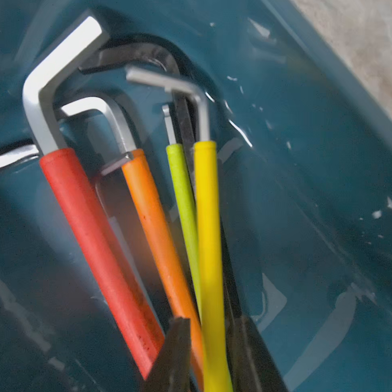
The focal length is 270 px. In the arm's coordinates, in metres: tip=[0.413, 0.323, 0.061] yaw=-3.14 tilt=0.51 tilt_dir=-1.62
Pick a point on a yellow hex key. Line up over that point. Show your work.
Yellow hex key: pixel (207, 233)
Going straight down, the gripper lands at: (213, 322)
Gap right in the image ≈ -0.003 m
Gap up in the image ≈ 0.029 m
Image right, in the arm's axes = (cos(yaw), sin(yaw)) = (cos(-3.14), sin(-3.14)) = (-1.000, -0.002)
Image up, in the arm's axes = (-sin(yaw), cos(yaw)) = (0.002, -1.000)
Move = gap right × image right + gap up × image up = -0.003 × (-1.000, -0.002) + 0.029 × (0.002, -1.000) = (0.003, -0.029) m
Goal = tip + move = (0.413, 0.323) + (0.003, -0.029) = (0.416, 0.294) m
Distance to move = √(0.003² + (-0.029)²) = 0.029 m
Lined up before moving (within 0.02 m)? 0.029 ≥ 0.02, so no
